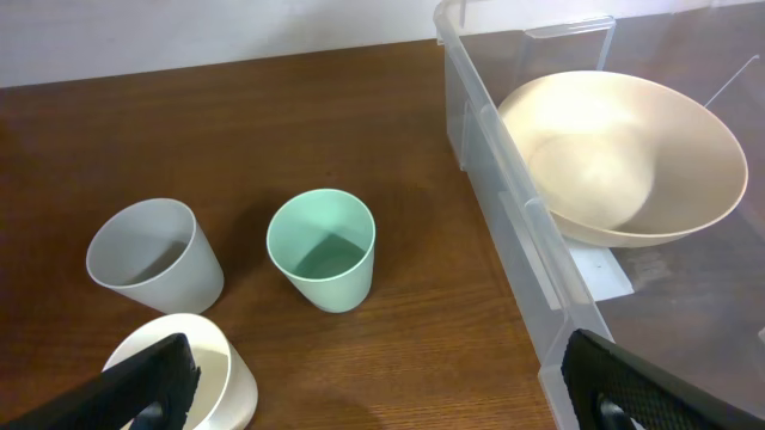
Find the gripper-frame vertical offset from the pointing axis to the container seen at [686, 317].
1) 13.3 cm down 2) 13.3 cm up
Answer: 1)
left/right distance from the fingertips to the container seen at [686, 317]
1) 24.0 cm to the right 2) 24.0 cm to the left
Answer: 1)
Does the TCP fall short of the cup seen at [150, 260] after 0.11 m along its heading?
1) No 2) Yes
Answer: 2)
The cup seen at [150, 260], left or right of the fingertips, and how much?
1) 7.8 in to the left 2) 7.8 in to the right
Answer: 1)
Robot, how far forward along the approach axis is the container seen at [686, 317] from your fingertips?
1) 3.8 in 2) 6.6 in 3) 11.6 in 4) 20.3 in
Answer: 2)
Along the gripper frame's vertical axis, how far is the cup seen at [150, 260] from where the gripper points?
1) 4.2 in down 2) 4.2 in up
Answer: 1)
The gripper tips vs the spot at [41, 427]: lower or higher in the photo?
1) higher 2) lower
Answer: 1)
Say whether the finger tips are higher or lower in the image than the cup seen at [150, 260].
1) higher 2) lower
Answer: 2)
